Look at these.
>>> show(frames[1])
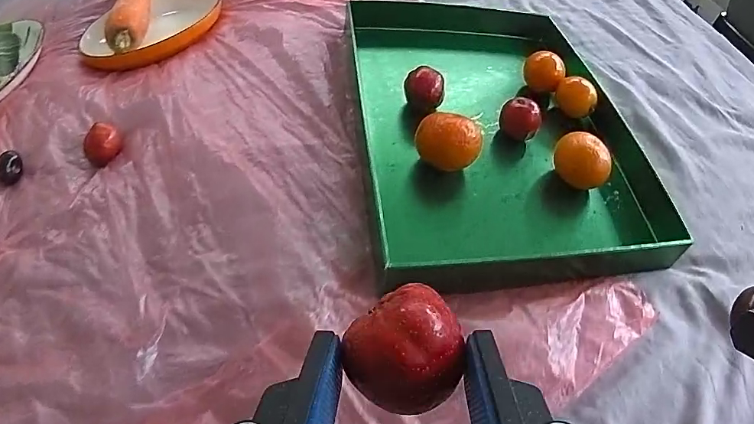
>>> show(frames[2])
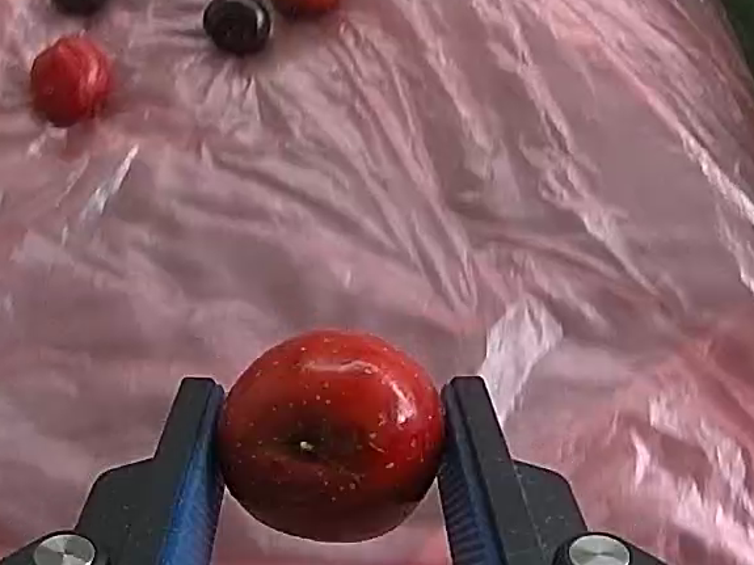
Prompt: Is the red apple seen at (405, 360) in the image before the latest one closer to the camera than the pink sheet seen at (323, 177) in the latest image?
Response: yes

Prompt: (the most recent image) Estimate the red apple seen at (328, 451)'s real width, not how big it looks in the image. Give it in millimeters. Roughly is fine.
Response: 30 mm

